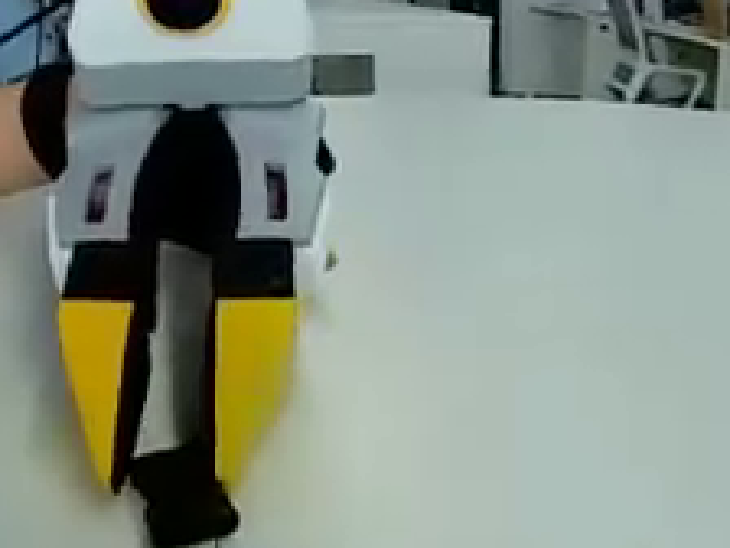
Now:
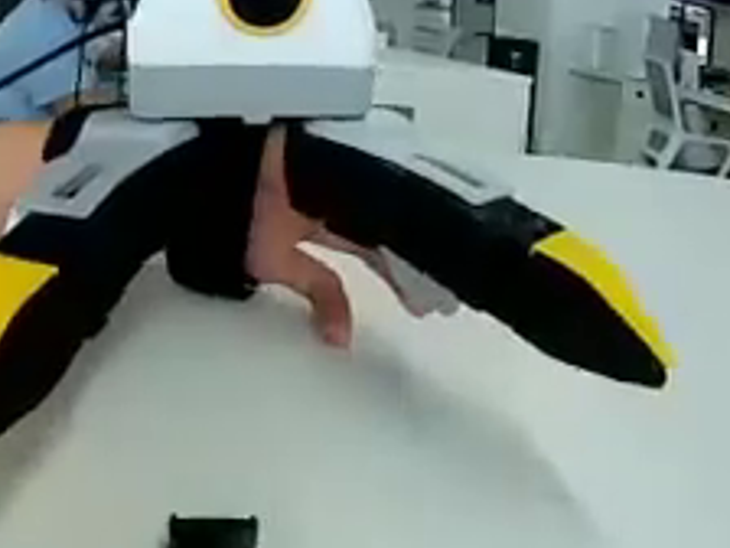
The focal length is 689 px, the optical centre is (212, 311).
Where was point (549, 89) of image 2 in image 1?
[511, 29]
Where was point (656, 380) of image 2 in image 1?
moved
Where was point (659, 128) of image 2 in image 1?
[625, 61]
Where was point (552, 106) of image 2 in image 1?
[515, 44]
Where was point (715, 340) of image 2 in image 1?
[658, 267]
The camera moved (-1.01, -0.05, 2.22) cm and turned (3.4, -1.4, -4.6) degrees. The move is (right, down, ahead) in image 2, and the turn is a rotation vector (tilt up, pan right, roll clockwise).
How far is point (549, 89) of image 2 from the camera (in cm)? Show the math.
Same point in image 1: (511, 29)
Lens distortion: too large to triangulate
Depth by eye ≈ 408.9 cm
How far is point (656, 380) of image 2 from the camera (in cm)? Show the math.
Same point in image 1: it moved, so can't triangulate
Depth by eye ≈ 13.1 cm
